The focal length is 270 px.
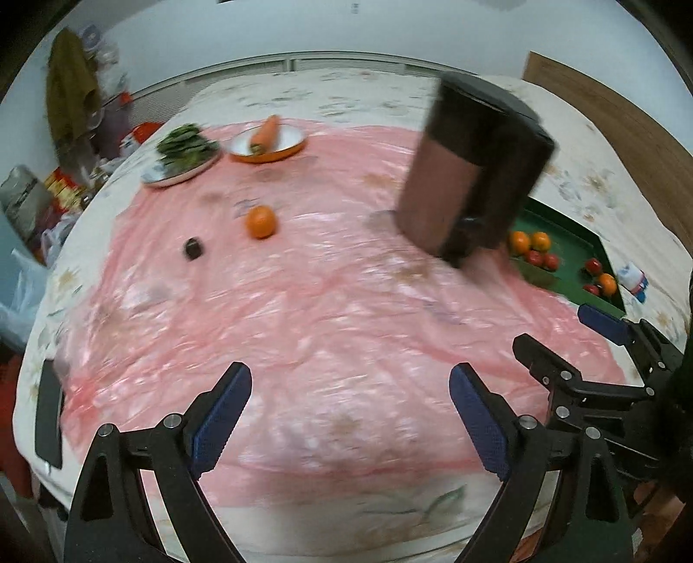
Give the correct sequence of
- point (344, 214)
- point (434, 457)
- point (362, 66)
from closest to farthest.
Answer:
point (434, 457), point (344, 214), point (362, 66)

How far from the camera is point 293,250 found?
32.2 cm

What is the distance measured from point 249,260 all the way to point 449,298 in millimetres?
247

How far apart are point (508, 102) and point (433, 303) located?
0.239 meters

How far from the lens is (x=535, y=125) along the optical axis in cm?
15.4

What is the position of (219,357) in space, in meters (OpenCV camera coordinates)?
(-0.127, 0.065, 0.237)

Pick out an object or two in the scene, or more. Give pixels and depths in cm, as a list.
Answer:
- dark fruit (193, 248): 30.4 cm

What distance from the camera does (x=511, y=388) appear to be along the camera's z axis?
0.225 m

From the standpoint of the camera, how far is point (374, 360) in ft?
0.785

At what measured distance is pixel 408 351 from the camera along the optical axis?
247 mm

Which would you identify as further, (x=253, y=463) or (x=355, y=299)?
(x=355, y=299)

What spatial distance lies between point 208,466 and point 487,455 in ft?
0.305

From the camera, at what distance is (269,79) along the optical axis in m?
0.898

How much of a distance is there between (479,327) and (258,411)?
0.797ft

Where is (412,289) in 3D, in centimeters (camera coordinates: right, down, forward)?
(7.4, -0.2, 29.9)

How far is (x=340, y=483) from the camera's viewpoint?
17.4cm

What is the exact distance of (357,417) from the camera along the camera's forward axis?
8.17 inches

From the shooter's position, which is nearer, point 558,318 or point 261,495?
point 261,495
